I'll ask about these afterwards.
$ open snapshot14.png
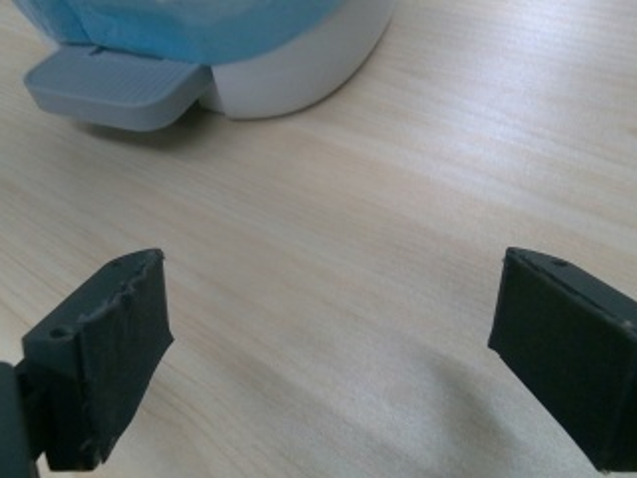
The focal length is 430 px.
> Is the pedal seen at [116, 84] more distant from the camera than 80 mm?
Yes
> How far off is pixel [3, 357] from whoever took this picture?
Around 125 mm.
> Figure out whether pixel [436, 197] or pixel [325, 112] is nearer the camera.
Pretty sure it's pixel [436, 197].
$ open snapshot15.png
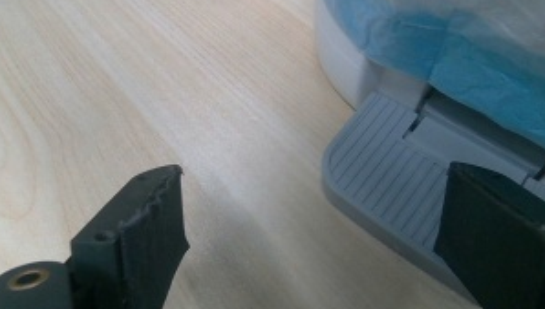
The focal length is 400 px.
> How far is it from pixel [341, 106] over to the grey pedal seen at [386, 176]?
My estimate is 40 mm.
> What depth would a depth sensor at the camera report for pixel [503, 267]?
Estimated at 71 mm.
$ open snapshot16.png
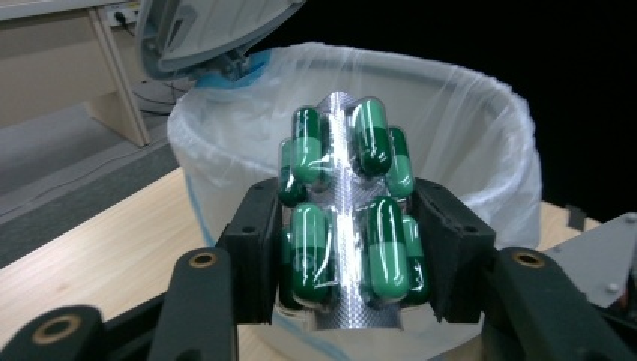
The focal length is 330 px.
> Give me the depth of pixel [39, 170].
Roughly 1543 mm from the viewpoint.
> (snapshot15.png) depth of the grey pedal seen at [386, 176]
The grey pedal seen at [386, 176] sits about 116 mm away.
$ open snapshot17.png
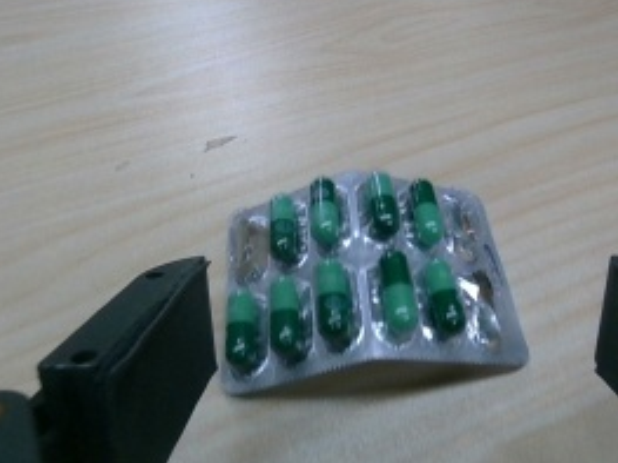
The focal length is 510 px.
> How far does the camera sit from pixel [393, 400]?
It's about 125 mm away.
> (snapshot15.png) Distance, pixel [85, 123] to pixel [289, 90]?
approx 75 mm
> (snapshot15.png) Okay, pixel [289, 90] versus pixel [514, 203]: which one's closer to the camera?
Looks like pixel [514, 203].
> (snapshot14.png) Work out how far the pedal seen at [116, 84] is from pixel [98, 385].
Close to 131 mm.
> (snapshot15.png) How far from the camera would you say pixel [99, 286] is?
63 mm.
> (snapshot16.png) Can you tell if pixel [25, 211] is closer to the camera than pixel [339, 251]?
No
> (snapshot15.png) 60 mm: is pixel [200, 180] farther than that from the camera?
Yes
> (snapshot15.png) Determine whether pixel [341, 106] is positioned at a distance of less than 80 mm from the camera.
No
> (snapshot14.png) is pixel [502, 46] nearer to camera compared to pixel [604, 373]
No
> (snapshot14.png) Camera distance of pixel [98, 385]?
62 mm.
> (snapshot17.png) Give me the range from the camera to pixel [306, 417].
I'd estimate 124 mm.
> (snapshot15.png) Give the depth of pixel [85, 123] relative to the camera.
140 mm.
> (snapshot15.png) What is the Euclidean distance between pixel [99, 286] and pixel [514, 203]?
I get 73 mm.
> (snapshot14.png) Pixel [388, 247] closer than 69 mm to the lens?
No
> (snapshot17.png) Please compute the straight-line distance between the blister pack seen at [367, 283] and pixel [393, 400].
They're about 30 mm apart.
